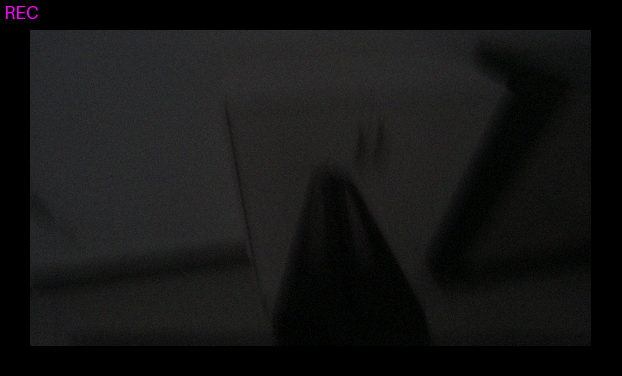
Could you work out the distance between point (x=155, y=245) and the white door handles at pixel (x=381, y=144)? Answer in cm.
85.3 cm

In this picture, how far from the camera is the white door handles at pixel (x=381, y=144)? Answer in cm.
53.0 cm

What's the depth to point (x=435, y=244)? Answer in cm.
105.0 cm

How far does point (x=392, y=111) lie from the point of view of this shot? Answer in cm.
49.9 cm

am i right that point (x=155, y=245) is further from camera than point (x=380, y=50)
yes

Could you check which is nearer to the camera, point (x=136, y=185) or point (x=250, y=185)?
point (x=250, y=185)

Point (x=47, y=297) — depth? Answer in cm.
97.9 cm

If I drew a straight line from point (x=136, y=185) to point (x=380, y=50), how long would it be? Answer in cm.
74.4 cm

